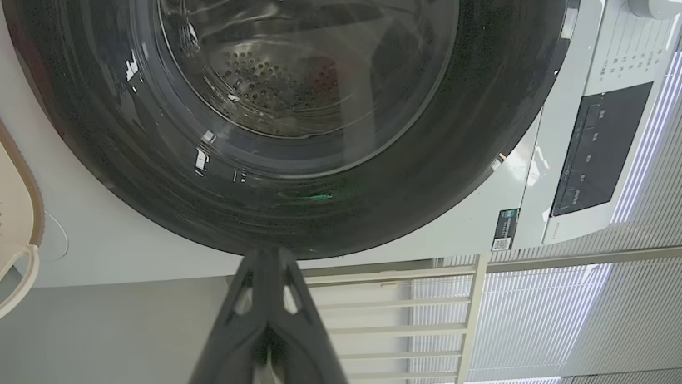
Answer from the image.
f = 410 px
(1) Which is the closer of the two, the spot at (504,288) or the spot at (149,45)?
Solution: spot at (149,45)
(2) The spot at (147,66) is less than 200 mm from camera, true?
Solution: no
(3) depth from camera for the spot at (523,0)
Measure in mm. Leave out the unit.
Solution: 351
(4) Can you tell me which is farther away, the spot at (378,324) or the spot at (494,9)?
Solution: spot at (378,324)
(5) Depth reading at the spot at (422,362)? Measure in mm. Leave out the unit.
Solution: 2221
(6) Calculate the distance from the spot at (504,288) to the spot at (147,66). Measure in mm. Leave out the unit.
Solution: 1842
